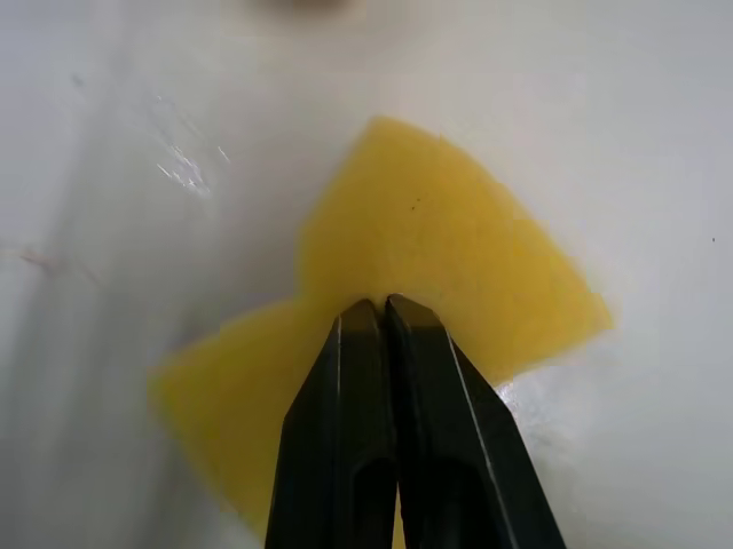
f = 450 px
### camera to the flat yellow sponge located at (457, 262) distance pls
Report lengths in meters. Roughly is fine.
0.10

### How far from the camera would you say point (586, 319) is in meters? Roughly is fine.
0.10

### how far is point (17, 343) from the flat yellow sponge located at (457, 262) in real life
Report lengths in meters. Roughly is fine.
0.12

### Is point (220, 412) or point (110, 260) the nearer one?
point (220, 412)

### From where the camera sits, does point (17, 343) lie nearer than point (351, 273)?
no

### What's the distance from my viewpoint to point (497, 292) in meters? Roughly is fine.
0.10

